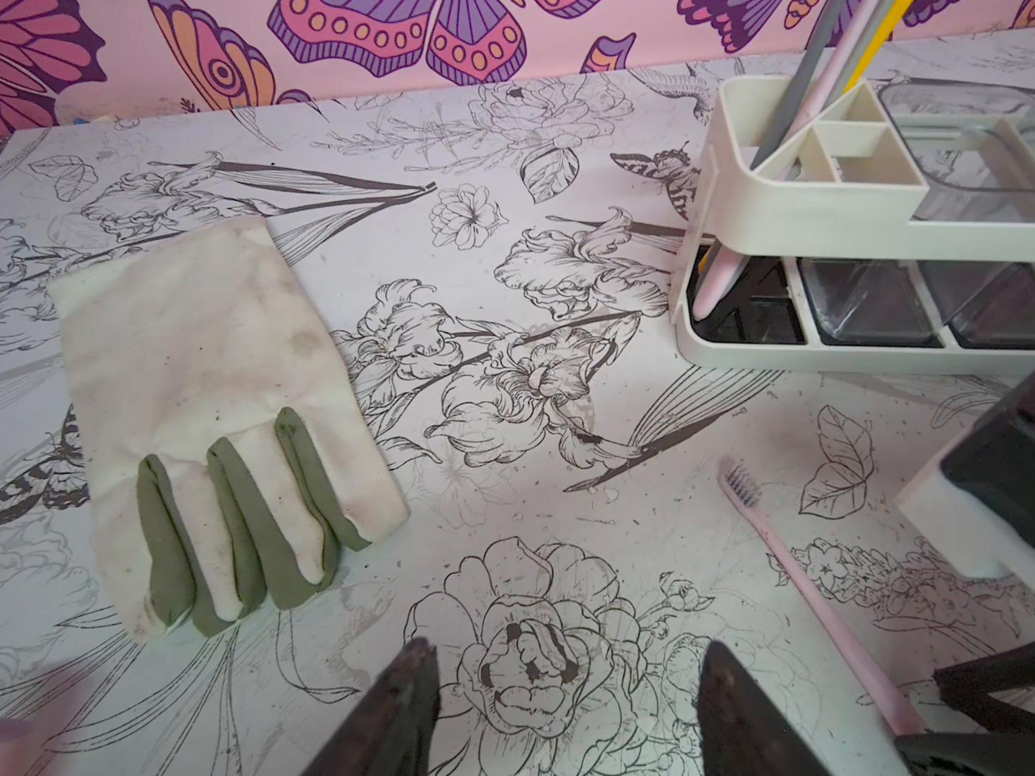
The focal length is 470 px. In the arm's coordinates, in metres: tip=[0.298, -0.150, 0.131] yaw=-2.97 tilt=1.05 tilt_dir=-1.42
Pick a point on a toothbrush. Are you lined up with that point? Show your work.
Toothbrush: at (739, 487)
Going straight down, the gripper lands at: (562, 701)
Offset right in the image ≈ 0.089 m
Offset up in the image ≈ 0.088 m
Image right, in the arm's axes = (cos(yaw), sin(yaw)) = (cos(-2.97), sin(-2.97)) = (-0.985, -0.171)
Image up, in the arm's axes = (-sin(yaw), cos(yaw)) = (0.171, -0.985)
Move = offset right × image right + offset up × image up = 0.089 × (-0.985, -0.171) + 0.088 × (0.171, -0.985) = (-0.073, -0.102) m
Target = tip + move = (0.298, -0.150) + (-0.073, -0.102) = (0.225, -0.252) m
Length of the move = √((-0.073)² + (-0.102)²) = 0.125 m
Lined up (within 0.02 m)? 0.125 ≥ 0.02, so no
